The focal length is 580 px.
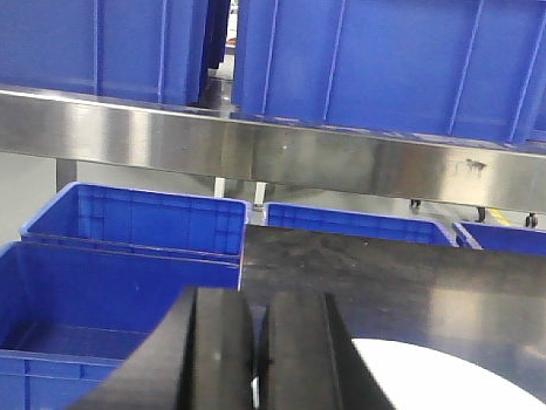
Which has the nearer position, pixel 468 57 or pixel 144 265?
pixel 468 57

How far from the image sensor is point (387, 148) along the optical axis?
0.564 metres

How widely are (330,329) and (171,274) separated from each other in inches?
39.60

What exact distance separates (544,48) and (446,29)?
97 mm

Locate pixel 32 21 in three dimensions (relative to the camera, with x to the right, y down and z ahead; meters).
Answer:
(-0.234, -0.179, 0.560)

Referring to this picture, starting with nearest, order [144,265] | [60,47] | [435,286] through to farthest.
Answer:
[435,286] < [60,47] < [144,265]

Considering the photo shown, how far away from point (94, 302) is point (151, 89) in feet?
2.094

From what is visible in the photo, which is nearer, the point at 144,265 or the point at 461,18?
the point at 461,18

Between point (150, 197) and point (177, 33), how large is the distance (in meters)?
0.765

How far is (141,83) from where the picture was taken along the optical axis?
22.75 inches

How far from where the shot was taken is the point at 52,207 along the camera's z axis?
1.187 metres

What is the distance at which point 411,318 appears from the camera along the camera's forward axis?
0.457 metres

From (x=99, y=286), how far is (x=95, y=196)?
286mm

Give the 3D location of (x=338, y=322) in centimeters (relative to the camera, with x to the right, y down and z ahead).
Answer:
(1.2, 2.1, 10.7)

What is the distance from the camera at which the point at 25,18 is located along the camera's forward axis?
55.5cm

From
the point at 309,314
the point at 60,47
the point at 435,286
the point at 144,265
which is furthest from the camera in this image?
the point at 144,265

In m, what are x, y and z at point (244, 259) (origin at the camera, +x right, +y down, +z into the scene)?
(-0.024, 0.046, 0.494)

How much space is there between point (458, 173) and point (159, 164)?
287 millimetres

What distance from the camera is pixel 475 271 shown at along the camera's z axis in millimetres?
532

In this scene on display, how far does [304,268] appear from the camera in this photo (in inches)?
19.49

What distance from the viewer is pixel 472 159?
0.570 metres

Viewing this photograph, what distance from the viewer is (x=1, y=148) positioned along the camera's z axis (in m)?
0.555

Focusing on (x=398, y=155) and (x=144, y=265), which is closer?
(x=398, y=155)
